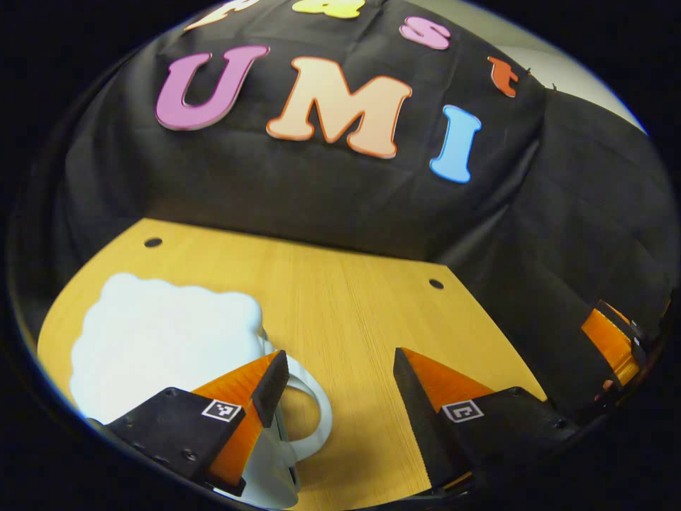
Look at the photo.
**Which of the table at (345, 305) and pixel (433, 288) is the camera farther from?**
Probably pixel (433, 288).

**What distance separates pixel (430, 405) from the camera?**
Approximately 3 inches.

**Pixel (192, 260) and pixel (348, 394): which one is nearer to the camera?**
Going with pixel (348, 394).

